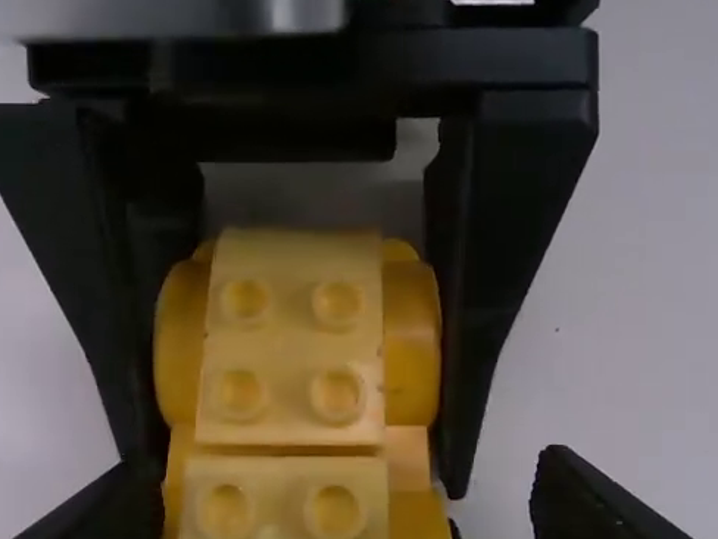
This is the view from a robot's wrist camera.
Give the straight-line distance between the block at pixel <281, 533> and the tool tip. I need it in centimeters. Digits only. 1.7
